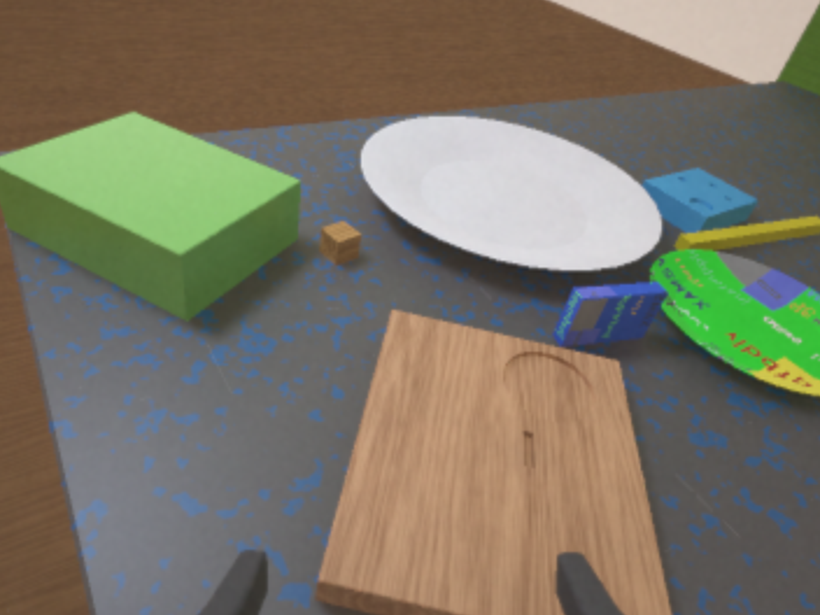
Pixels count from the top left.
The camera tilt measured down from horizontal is 39°.
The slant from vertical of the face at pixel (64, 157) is 90°.
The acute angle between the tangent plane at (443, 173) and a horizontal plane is 2°.
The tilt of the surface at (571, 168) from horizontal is 23°.
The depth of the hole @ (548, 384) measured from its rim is 0.3 cm.
